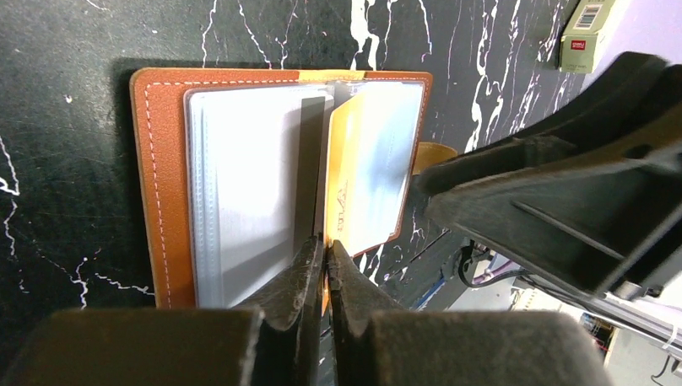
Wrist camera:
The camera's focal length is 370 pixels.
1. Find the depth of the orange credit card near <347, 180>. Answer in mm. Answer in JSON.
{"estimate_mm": 167}
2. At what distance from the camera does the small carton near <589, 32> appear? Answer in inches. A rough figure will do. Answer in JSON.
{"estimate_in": 14}
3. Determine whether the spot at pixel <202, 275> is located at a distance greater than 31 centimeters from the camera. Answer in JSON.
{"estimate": false}
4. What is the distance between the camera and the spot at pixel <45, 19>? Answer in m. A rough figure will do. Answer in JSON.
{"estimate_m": 0.08}
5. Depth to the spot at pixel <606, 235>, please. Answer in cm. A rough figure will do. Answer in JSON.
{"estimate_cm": 16}
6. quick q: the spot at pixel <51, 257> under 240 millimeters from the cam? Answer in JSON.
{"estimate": true}
